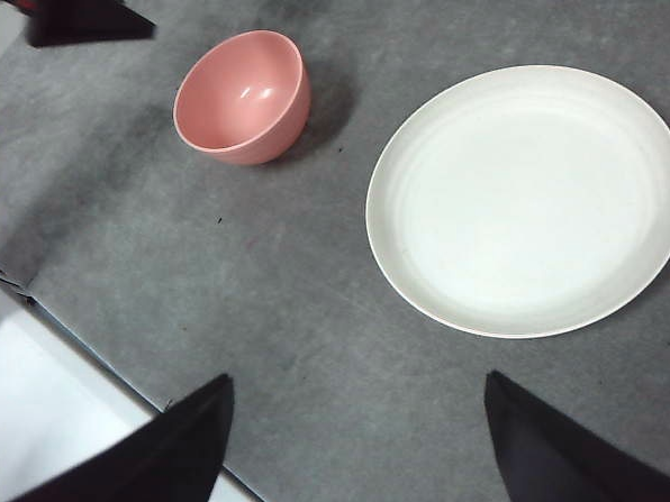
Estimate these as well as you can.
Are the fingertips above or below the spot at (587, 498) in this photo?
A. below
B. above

B.

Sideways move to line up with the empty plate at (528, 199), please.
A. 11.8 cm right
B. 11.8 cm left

A.

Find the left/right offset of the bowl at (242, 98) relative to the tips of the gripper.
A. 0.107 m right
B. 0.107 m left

B.

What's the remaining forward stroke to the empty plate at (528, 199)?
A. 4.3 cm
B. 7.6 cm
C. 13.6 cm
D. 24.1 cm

D.

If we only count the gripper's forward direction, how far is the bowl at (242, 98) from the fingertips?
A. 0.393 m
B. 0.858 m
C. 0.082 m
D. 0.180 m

A.

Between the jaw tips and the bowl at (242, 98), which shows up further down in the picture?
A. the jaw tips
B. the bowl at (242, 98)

A.

